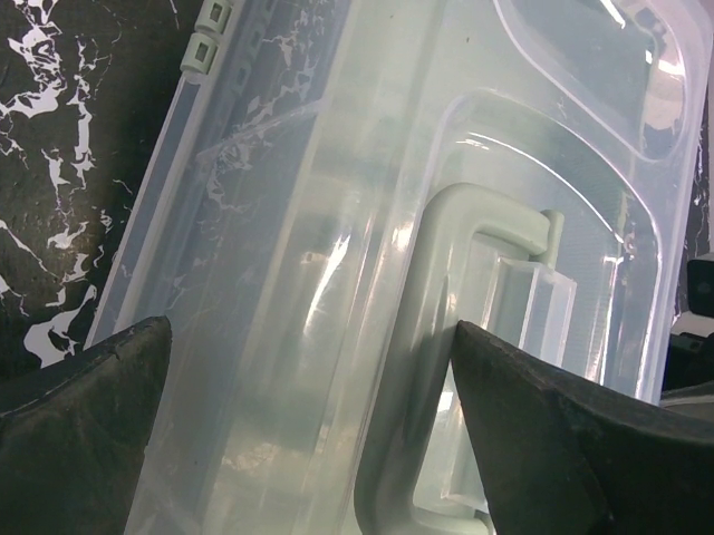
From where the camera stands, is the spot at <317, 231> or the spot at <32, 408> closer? the spot at <32, 408>
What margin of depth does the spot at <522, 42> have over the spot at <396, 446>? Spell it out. three centimetres
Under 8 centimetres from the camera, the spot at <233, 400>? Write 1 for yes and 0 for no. 0
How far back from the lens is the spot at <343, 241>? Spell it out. thirteen centimetres
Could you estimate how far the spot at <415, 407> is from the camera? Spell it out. fourteen centimetres
